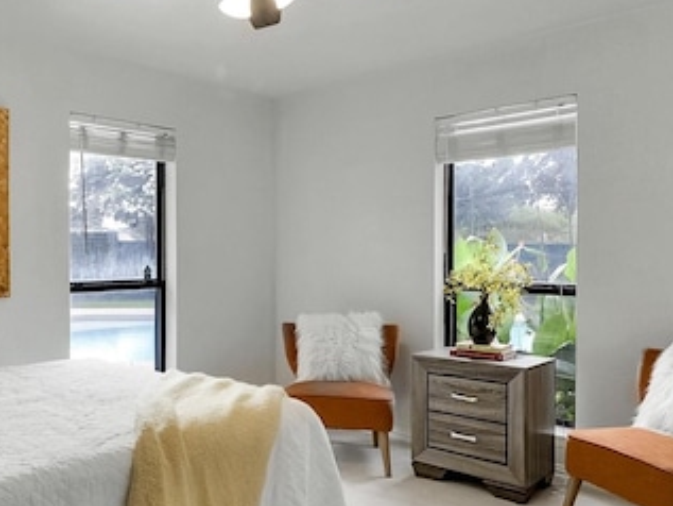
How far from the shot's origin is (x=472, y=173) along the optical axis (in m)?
4.52

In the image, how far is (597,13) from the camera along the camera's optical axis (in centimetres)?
385

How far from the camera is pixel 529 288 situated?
4261 millimetres

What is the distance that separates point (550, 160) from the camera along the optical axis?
4244mm

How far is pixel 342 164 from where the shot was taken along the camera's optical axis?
489 cm

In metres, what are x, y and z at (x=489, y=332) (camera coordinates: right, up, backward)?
(0.81, -0.44, -4.01)

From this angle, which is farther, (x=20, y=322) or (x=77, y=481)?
(x=20, y=322)

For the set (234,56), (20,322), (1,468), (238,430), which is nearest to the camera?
(1,468)

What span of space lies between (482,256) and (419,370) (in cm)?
75

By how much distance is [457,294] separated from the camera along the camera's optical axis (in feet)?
14.9

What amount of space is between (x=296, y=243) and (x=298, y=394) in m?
1.42

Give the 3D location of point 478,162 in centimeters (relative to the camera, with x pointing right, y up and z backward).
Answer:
(83, 54, -449)

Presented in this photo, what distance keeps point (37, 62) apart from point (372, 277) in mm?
2469

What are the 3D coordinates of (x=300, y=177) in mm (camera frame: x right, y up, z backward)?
(-277, 538, -5100)

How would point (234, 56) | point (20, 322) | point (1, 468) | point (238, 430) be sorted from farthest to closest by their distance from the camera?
point (234, 56)
point (20, 322)
point (238, 430)
point (1, 468)

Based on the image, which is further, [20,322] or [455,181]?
[455,181]

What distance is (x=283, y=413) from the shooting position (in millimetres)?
2261

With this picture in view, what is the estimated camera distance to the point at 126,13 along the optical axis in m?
3.33

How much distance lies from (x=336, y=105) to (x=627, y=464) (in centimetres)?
292

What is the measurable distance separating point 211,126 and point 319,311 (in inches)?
58.8

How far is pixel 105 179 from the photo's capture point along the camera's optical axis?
4.14 meters

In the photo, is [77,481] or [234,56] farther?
[234,56]

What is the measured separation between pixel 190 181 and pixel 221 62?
0.79 metres
